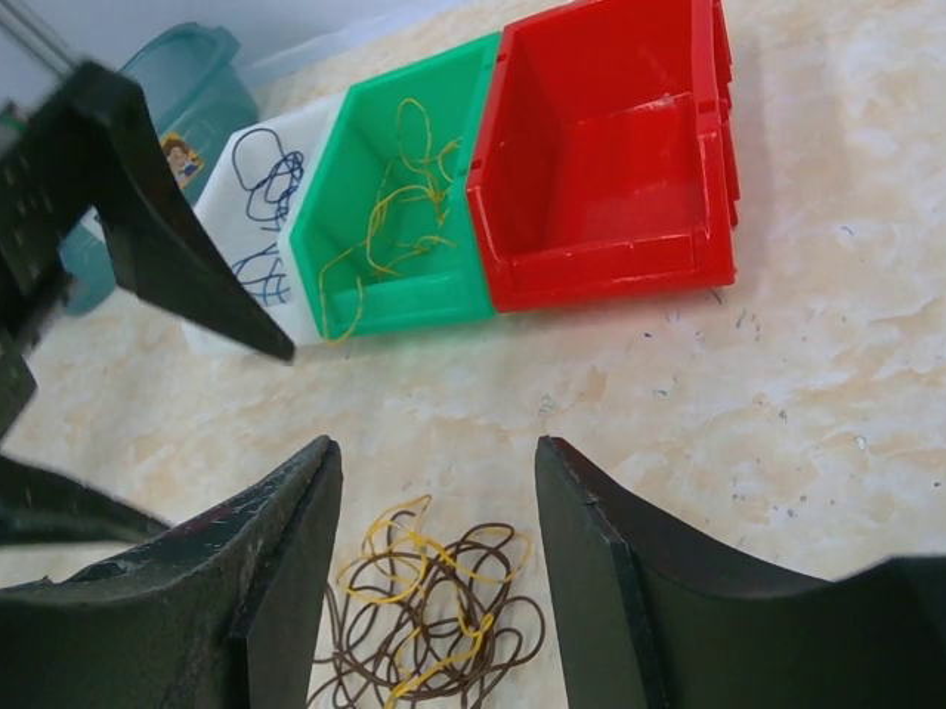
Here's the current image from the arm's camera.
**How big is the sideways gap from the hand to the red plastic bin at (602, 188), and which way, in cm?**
Right: 9.3 cm.

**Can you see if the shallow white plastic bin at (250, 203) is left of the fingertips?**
Yes.

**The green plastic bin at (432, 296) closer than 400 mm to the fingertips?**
Yes.

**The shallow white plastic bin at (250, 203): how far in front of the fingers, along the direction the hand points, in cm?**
About 33.6 cm.

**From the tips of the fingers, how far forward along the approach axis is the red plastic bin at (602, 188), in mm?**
About 251 mm.

